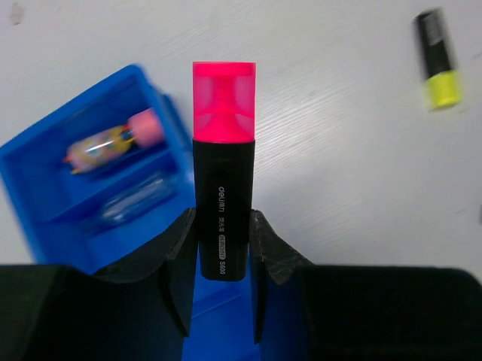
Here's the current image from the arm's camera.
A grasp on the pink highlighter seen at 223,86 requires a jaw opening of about 25 millimetres.
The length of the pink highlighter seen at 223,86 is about 101 millimetres.
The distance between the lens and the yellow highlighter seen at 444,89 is 307 millimetres.
